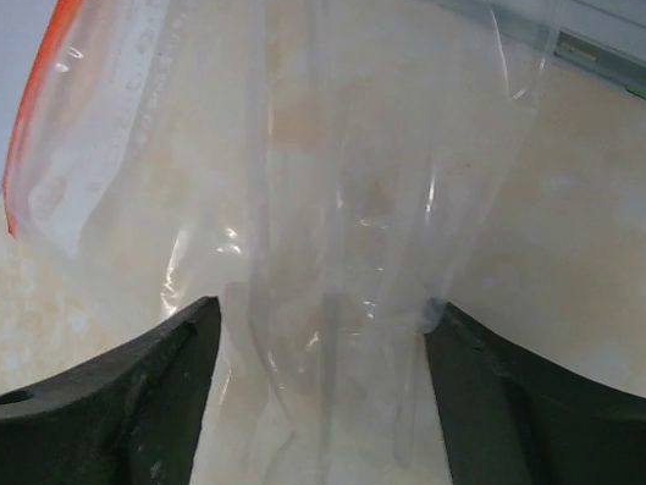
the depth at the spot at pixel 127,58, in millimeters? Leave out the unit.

239

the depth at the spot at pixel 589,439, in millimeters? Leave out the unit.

63

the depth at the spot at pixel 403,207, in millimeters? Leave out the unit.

160

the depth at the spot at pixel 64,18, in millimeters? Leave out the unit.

265

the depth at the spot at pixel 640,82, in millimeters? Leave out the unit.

128

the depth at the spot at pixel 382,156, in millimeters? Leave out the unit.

165

